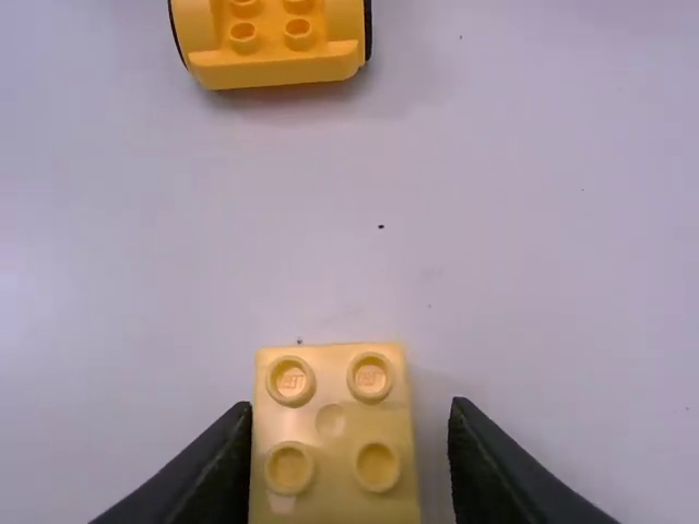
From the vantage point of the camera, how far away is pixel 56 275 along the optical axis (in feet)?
0.395

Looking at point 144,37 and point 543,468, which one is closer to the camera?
point 543,468

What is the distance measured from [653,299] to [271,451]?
0.346ft

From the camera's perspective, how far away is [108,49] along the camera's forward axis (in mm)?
157

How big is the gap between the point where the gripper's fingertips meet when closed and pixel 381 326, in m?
0.027

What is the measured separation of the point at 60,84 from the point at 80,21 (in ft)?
0.107

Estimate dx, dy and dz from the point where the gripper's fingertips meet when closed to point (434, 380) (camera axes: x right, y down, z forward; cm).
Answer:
(2.0, -0.7, 1.2)

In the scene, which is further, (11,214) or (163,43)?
(163,43)

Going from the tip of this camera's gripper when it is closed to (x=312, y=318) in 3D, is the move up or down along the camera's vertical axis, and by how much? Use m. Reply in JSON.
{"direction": "up", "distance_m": 0.021}

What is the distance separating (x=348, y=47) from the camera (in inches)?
5.00

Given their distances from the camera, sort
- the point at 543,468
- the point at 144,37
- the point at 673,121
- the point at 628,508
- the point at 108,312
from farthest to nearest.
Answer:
1. the point at 144,37
2. the point at 673,121
3. the point at 108,312
4. the point at 628,508
5. the point at 543,468

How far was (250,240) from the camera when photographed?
0.123 meters

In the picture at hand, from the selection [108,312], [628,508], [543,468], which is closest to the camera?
[543,468]

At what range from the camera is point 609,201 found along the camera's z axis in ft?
0.415

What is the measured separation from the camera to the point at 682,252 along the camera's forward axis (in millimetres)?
120

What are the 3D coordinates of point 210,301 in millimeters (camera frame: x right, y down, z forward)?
(-38, 9, 116)

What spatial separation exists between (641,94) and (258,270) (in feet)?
0.457

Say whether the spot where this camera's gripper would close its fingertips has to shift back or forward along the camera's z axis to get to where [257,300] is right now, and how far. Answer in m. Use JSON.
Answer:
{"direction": "forward", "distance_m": 0.021}

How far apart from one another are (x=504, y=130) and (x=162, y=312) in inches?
4.62

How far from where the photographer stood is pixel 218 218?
12.7 centimetres

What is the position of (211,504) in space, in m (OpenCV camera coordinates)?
(-0.022, 0.038, 0.068)

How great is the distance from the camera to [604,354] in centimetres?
10.9

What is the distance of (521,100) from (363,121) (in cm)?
5.4

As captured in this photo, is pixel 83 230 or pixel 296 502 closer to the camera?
pixel 296 502

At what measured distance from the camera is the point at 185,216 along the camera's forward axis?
5.01 inches

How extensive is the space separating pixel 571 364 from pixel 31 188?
0.165 metres

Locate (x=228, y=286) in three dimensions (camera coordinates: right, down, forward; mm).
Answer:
(-34, 5, 118)
